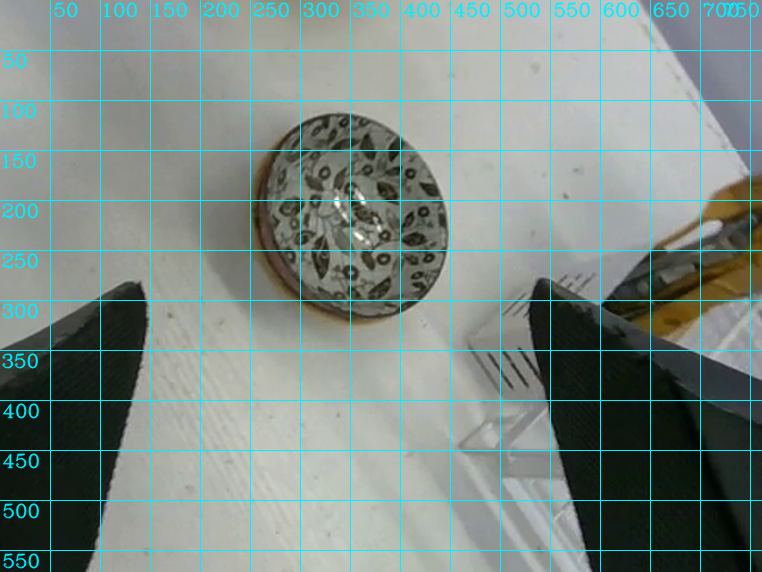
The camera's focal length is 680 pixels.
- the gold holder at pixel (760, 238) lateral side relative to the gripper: right
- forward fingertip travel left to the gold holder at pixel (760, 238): 0.128 metres
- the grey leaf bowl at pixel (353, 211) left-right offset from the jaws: 0.007 metres to the right
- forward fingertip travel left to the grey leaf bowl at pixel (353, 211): 0.185 metres
